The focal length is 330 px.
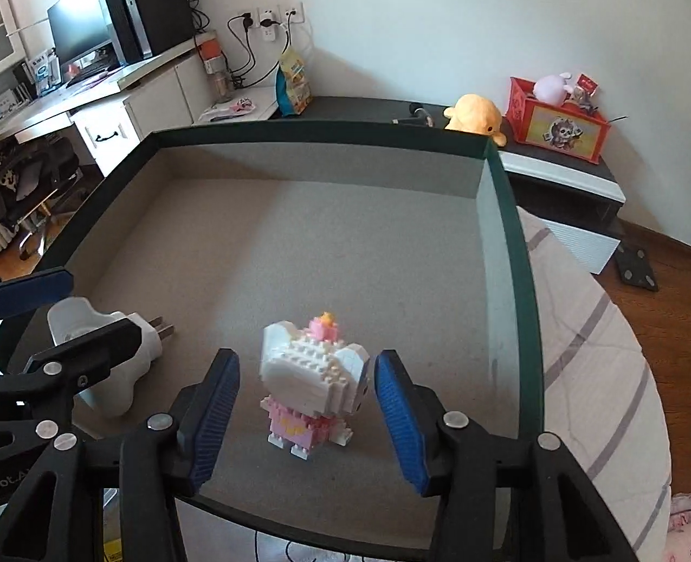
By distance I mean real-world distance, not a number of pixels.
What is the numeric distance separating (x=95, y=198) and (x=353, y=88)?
3.699 ft

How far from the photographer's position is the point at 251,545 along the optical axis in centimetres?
11.2

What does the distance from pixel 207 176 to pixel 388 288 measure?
18.8 centimetres

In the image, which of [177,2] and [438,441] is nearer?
[438,441]

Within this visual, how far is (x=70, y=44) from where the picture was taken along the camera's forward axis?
82.2 centimetres

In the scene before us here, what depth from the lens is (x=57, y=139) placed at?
1.095 meters

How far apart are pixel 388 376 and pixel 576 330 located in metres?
0.147

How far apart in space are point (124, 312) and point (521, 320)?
0.747 feet

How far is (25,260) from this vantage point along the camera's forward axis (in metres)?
1.252

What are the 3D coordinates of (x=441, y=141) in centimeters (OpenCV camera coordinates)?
(6.9, -9.5, 21.1)

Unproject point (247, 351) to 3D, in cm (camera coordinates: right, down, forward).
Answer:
(-5.2, 3.8, 17.1)

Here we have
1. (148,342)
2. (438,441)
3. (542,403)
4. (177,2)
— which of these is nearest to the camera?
(438,441)

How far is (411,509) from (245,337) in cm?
12.3

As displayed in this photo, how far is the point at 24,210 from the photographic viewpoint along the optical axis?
1.025 m

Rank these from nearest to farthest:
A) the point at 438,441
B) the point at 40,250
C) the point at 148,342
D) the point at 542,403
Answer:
the point at 438,441
the point at 542,403
the point at 148,342
the point at 40,250

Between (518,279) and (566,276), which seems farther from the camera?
(566,276)

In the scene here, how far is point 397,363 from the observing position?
0.347ft

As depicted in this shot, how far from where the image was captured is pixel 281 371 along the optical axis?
0.356 feet

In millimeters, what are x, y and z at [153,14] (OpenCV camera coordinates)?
(-586, -869, 684)

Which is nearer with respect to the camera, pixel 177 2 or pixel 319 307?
pixel 319 307

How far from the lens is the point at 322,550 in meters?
0.112

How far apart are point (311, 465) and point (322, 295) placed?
9.4 centimetres

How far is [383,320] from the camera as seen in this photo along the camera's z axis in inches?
7.13
